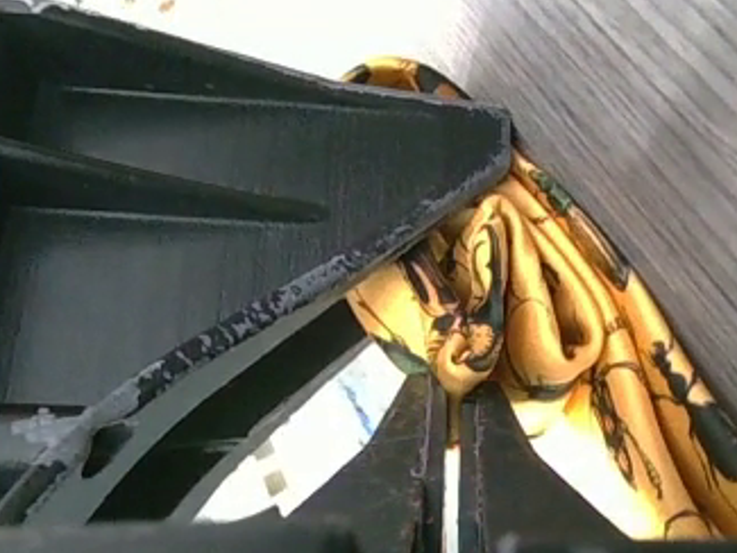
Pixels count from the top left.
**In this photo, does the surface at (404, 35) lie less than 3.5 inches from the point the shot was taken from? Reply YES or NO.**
NO

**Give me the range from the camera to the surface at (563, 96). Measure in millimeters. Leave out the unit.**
130

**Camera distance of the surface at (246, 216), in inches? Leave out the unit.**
5.5

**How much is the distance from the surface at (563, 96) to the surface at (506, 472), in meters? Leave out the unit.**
0.061

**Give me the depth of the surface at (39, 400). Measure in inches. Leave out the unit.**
5.0

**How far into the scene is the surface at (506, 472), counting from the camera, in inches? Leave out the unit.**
3.8

